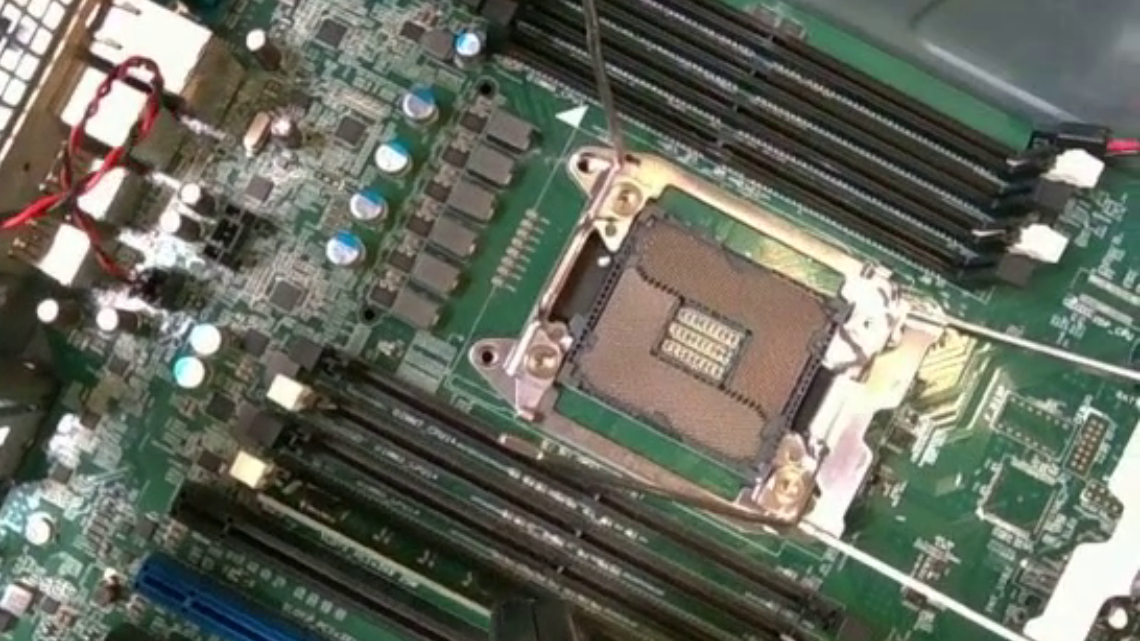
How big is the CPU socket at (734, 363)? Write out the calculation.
True size ≈ 8.5 cm
Opposite edges: (555, 274), (865, 429)
Size in the image = √((865 − 555)² + (429 − 274)²) = 347 px
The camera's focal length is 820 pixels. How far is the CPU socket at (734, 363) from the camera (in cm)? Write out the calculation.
Depth = focal length × true size ÷ size in the image = 820 × 8.5 ÷ 347 = 20.1 cm
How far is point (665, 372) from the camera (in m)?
0.211
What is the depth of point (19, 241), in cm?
19.8
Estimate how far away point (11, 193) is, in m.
0.188
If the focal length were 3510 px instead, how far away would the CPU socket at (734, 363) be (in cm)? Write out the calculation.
Depth = focal length × true size ÷ size in the image = 3510 × 8.5 ÷ 347 = 86.0 cm
